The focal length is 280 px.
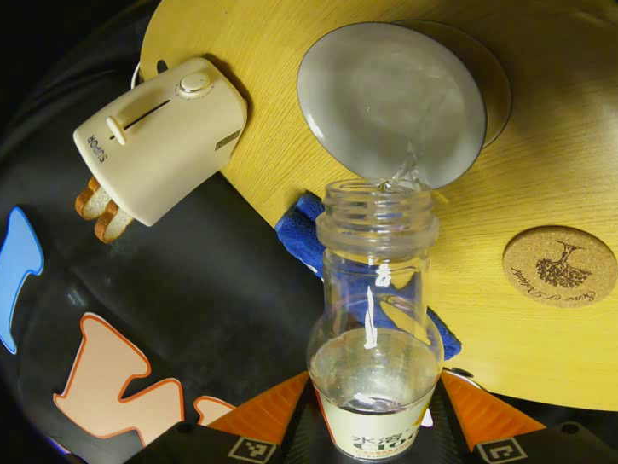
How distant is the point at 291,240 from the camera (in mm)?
304

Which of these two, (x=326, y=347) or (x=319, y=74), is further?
(x=319, y=74)

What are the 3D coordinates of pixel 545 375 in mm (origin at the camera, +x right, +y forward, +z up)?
(356, 247, -253)

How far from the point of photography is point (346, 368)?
0.292 ft

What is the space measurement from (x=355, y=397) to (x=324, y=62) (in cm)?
16.7

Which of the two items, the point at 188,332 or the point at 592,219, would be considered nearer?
the point at 592,219

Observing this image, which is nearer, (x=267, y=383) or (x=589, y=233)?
(x=589, y=233)

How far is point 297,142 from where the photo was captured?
0.868 ft

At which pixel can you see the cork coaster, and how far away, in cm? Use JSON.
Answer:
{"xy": [559, 265], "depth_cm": 13.5}

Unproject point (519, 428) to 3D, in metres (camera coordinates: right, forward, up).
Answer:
(0.068, 0.049, -0.078)

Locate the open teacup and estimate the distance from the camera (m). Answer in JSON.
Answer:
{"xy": [390, 101], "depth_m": 0.116}

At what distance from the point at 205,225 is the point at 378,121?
0.411m

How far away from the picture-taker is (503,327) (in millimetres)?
251

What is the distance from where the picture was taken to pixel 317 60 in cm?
11.0

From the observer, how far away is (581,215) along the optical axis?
103 millimetres

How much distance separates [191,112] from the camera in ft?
0.723

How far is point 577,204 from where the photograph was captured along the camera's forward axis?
10.3 cm

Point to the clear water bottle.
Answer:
[375, 293]

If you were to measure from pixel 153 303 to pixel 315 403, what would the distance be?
0.396 metres

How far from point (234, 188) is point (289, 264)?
0.196m
